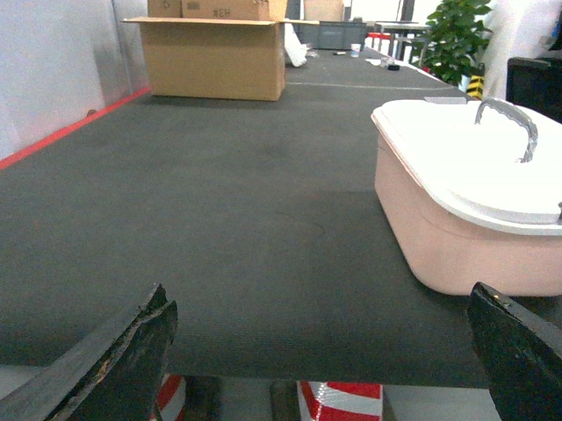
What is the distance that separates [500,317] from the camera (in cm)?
8.6

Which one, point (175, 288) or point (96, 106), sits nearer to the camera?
point (175, 288)

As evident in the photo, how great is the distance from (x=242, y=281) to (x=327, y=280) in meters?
0.102

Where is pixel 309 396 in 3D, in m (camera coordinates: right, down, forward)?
(0.057, 0.472, 0.929)

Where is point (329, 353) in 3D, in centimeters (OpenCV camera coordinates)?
(4.3, 14.2, 36.8)

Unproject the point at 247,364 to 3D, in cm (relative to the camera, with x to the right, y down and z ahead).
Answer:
(-4.3, 15.4, 36.9)

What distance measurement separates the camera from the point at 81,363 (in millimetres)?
68

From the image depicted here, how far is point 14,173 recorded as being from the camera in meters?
0.678

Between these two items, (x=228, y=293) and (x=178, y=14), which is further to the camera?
(x=178, y=14)

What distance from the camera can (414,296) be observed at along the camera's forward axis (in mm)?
412

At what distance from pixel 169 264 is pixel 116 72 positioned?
0.989 metres

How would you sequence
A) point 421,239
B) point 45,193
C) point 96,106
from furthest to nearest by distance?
point 96,106
point 45,193
point 421,239

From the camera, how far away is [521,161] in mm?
368

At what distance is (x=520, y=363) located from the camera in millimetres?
79

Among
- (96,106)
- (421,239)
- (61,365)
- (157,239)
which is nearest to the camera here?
(61,365)

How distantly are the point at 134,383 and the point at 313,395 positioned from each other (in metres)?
0.909

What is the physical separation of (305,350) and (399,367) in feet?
0.327

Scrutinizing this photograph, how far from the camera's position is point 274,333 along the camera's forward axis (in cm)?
37.6

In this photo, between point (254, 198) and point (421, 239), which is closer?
point (421, 239)

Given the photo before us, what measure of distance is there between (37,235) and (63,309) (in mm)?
173

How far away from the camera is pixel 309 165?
0.743 metres

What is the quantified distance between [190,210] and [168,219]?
0.133ft

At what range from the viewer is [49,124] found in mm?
871
